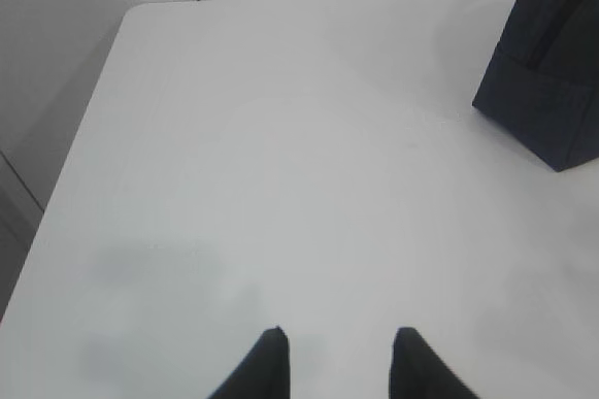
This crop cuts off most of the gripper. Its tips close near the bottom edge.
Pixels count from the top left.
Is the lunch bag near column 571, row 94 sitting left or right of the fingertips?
Should be right.

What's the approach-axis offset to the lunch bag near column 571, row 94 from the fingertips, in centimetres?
35.1 centimetres in the pointing direction.

